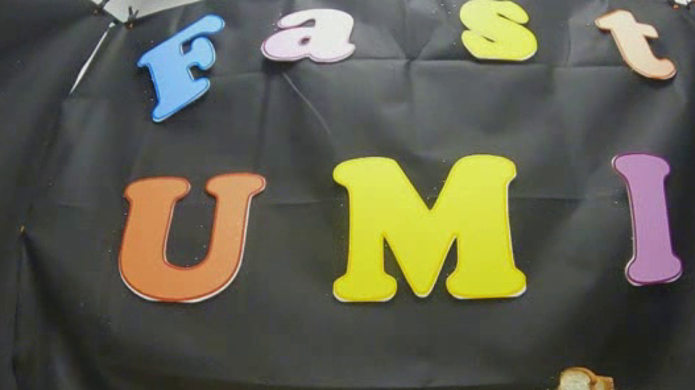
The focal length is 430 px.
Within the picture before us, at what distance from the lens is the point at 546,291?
2.130 feet

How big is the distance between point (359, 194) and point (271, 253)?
19.2 cm

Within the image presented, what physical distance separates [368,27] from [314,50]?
0.153 metres

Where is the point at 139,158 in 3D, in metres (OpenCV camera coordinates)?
(-0.444, -0.105, 0.829)

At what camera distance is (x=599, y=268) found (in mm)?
658

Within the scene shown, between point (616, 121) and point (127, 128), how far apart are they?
110.1cm

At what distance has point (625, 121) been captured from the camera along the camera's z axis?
81.1 cm

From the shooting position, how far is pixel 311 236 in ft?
2.354

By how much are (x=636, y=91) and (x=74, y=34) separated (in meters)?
1.456

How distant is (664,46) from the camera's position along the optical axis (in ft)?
2.894

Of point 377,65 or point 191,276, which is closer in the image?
point 191,276

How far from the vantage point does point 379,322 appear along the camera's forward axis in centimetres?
64.0

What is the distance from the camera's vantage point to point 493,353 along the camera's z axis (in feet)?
1.992

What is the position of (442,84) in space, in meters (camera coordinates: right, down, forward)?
(0.192, -0.265, 0.835)

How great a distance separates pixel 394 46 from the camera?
0.896m

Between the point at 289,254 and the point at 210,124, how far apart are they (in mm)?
380

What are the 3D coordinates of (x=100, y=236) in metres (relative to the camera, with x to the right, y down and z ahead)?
(-0.487, 0.072, 0.730)

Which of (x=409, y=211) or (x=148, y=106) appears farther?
(x=148, y=106)

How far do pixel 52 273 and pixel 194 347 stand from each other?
35.8 cm

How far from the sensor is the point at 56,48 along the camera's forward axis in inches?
33.28

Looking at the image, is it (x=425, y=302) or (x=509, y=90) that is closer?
(x=425, y=302)
